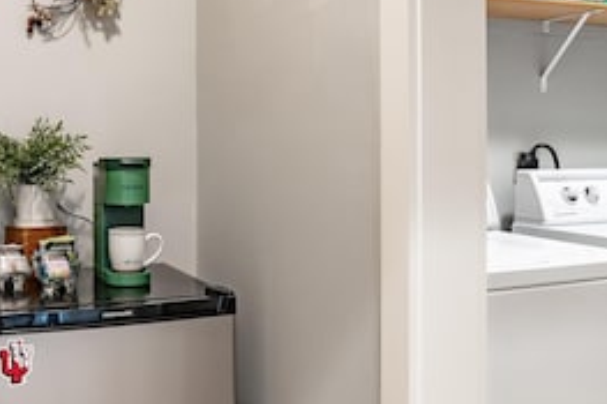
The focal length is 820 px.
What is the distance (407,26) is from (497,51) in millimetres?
1498

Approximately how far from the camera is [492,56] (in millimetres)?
2758

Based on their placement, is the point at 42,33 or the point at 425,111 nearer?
the point at 425,111

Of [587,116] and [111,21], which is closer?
[111,21]

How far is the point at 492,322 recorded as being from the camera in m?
1.79

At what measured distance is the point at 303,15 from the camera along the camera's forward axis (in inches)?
68.2

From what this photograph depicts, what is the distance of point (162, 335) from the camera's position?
1.76 m

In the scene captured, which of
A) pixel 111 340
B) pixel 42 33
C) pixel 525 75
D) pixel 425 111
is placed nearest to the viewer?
pixel 425 111

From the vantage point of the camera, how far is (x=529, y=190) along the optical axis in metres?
2.67

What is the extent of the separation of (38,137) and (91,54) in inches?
13.0

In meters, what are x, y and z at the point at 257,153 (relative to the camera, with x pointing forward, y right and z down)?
(1.99, -0.11, -0.12)

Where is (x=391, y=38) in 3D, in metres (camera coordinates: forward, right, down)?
(1.41, 0.15, -0.28)

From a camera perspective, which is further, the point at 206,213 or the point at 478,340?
the point at 206,213

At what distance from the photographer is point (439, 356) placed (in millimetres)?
1411

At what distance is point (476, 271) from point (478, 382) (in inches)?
7.5

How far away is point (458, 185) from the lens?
1417mm

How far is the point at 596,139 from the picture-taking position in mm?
2992

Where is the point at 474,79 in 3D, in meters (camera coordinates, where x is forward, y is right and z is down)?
(1.42, 0.29, -0.21)

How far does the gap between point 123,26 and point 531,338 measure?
137 centimetres

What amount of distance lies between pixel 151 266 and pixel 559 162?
149 centimetres

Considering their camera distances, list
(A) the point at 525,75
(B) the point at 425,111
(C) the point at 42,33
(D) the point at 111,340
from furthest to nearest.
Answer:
(A) the point at 525,75 → (C) the point at 42,33 → (D) the point at 111,340 → (B) the point at 425,111

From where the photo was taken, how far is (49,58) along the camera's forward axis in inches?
87.7

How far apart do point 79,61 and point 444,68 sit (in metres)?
1.24
